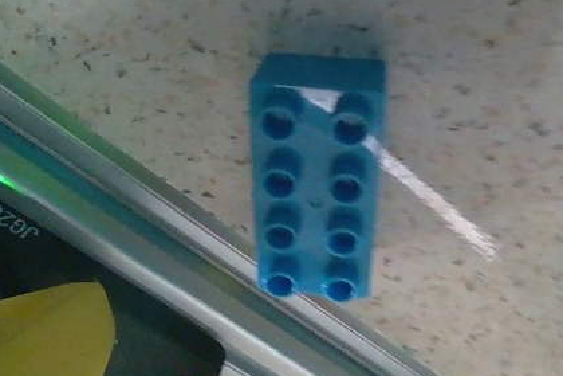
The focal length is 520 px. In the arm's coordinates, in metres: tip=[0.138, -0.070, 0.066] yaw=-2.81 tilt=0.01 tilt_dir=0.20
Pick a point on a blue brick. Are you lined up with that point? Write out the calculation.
Blue brick: at (321, 176)
Where the gripper would land: (368, 193)
Offset right in the image ~ -0.012 m
Offset up in the image ~ 0.003 m
Image right, in the arm's axes = (cos(yaw), sin(yaw)) = (cos(-2.81), sin(-2.81)) = (-0.946, -0.326)
Image up, in the arm's axes = (-sin(yaw), cos(yaw)) = (0.326, -0.946)
Move = offset right * image right + offset up * image up = -0.012 * (-0.946, -0.326) + 0.003 * (0.326, -0.946) = (0.012, 0.001) m
Goal = tip + move = (0.138, -0.070) + (0.012, 0.001) = (0.150, -0.069) m
Distance to move = sqrt(0.012**2 + 0.001**2) = 0.012 m
Lined up (within 0.02 m)? 0.012 < 0.02, so yes
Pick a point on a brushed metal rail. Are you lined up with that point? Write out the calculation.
Brushed metal rail: at (133, 206)
Where the gripper would land: (368, 193)
Offset right in the image ~ -0.075 m
Offset up in the image ~ -0.024 m
Image right, in the arm's axes = (cos(yaw), sin(yaw)) = (cos(-2.81), sin(-2.81)) = (-0.946, -0.326)
Image up, in the arm's axes = (-sin(yaw), cos(yaw)) = (0.326, -0.946)
Move = offset right * image right + offset up * image up = -0.075 * (-0.946, -0.326) + (-0.024) * (0.326, -0.946) = (0.063, 0.047) m
Goal = tip + move = (0.138, -0.070) + (0.063, 0.047) = (0.201, -0.023) m
Distance to move = sqrt(0.063**2 + 0.047**2) = 0.079 m
Lined up (within 0.02 m)? 0.079 >= 0.02, so no
